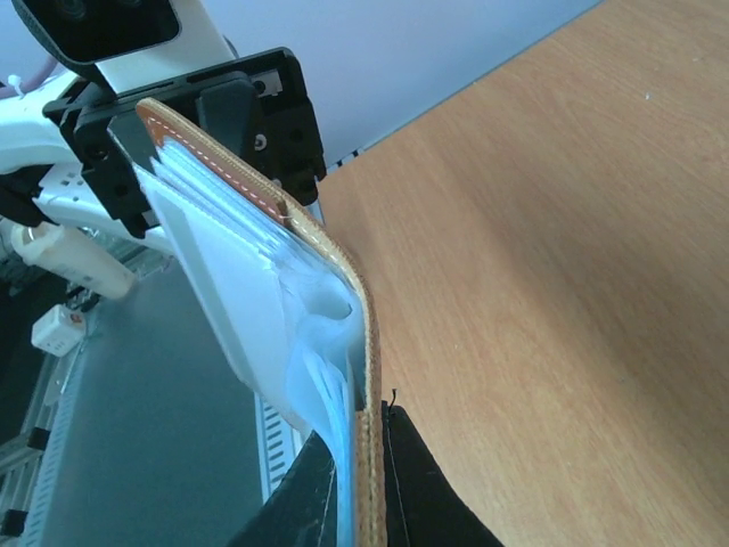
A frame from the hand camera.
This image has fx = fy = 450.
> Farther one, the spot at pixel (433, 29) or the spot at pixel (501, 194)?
The spot at pixel (433, 29)
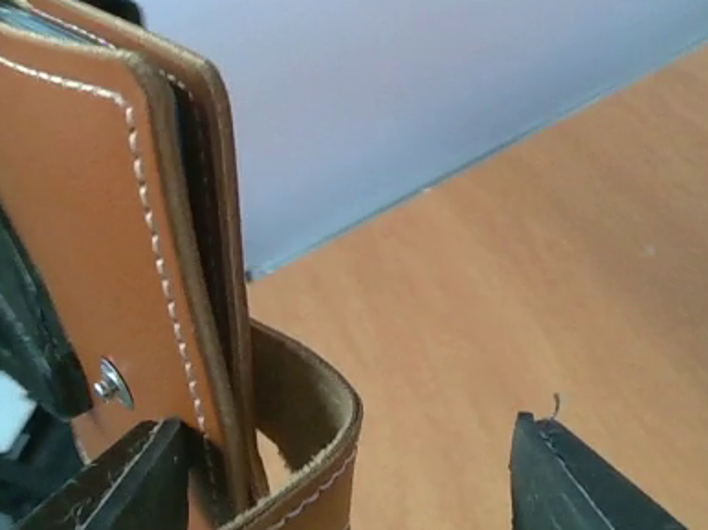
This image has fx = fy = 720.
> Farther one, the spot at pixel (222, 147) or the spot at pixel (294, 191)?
The spot at pixel (294, 191)
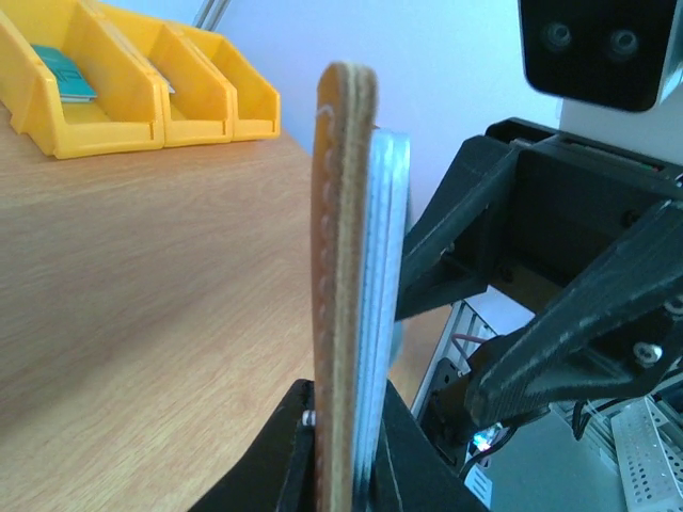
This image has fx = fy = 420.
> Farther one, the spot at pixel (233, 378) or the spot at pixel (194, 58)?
The spot at pixel (194, 58)
